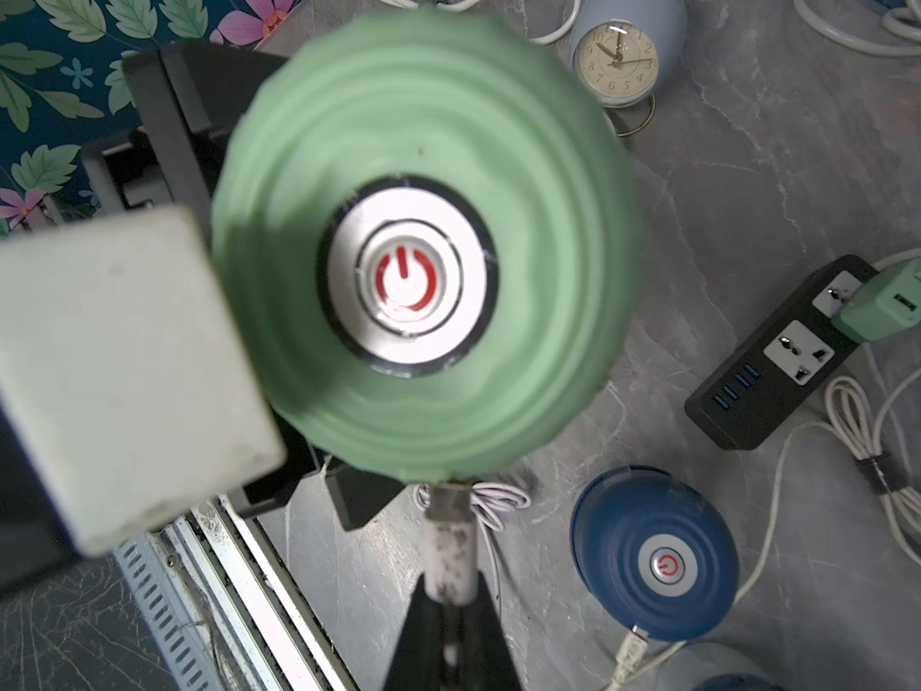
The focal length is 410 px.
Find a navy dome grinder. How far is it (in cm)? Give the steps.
Pixel: (655, 557)
Edges: (602, 605), (706, 500)
Span in pixels = √((706 - 602)² + (605 - 500)²) = 148 px
Actual span ≈ 7.9 cm
Distance from the camera = focal length · actual span / span in pixels = 410 · 7.9 / 148 = 21.9 cm
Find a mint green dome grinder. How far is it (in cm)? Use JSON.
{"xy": [426, 224], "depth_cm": 6.7}
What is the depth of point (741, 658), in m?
0.284
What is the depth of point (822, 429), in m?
0.317
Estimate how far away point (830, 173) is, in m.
0.348
